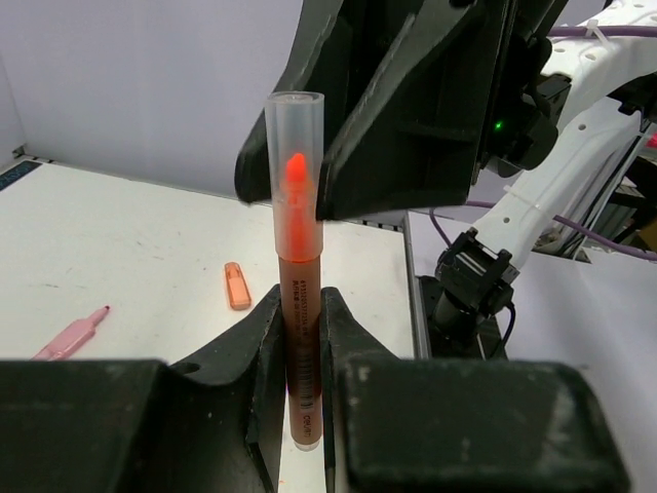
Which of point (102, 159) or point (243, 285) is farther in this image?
point (102, 159)

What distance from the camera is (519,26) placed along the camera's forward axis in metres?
0.146

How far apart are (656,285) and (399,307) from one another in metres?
0.538

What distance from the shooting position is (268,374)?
89 millimetres

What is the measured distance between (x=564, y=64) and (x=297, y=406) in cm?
30.6

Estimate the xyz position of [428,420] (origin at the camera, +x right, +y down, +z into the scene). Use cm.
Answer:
(0.8, 1.3, 3.1)

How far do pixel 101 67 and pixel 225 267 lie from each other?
1.363 feet

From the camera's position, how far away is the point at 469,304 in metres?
0.467

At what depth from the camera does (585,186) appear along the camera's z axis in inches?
24.81

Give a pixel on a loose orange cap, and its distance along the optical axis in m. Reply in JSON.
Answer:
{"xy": [237, 286], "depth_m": 0.540}

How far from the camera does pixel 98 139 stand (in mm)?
743

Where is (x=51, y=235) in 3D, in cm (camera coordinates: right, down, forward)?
(-38.7, -2.1, 57.3)

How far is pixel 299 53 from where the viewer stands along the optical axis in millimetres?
124

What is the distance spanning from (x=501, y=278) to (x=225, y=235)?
0.405m

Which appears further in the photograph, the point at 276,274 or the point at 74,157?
the point at 74,157

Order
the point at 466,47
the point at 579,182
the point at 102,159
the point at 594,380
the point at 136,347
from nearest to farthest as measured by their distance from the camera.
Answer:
the point at 466,47 < the point at 579,182 < the point at 136,347 < the point at 594,380 < the point at 102,159

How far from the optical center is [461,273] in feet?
1.512

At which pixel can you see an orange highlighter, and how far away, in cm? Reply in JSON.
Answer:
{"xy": [297, 257], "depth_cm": 10.0}

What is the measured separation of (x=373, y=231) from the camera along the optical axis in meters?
0.719

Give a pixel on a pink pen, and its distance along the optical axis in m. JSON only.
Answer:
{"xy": [72, 335], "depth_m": 0.441}
